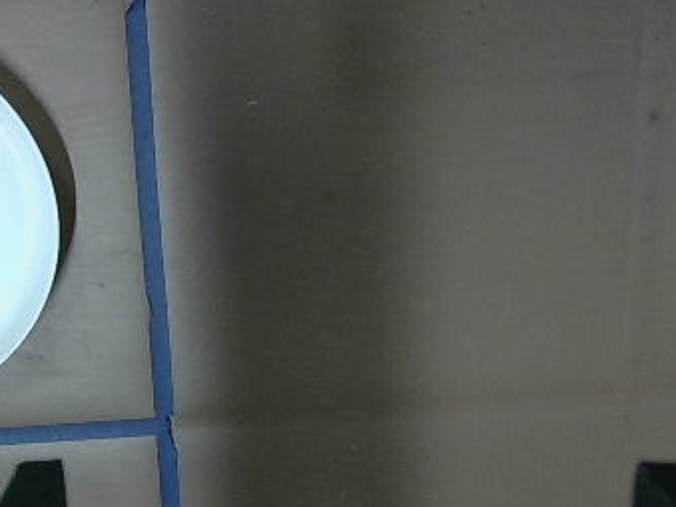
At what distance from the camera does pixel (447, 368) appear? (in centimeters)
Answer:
47.6 cm
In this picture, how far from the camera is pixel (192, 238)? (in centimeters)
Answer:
44.1 cm
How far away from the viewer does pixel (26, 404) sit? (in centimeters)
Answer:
45.7 cm
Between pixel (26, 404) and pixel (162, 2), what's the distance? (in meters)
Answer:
0.210 m
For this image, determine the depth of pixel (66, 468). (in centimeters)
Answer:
47.0 cm
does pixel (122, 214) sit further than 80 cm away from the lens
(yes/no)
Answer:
no
